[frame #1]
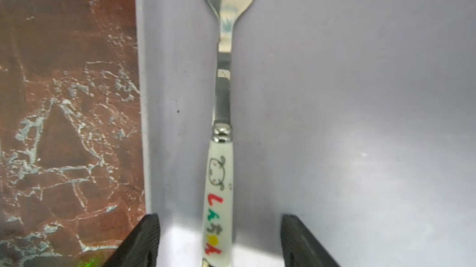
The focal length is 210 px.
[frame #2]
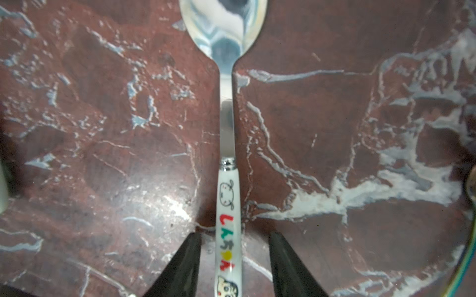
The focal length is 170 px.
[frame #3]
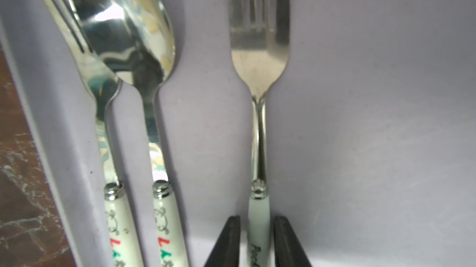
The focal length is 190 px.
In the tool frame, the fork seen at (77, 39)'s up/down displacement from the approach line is 0.079 m up.
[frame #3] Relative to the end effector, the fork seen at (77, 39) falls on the left.
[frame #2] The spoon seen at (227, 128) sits 0.060 m from the gripper's fingertips.
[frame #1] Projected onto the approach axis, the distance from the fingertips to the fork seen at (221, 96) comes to 0.019 m.
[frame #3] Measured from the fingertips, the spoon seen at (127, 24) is 0.099 m away.
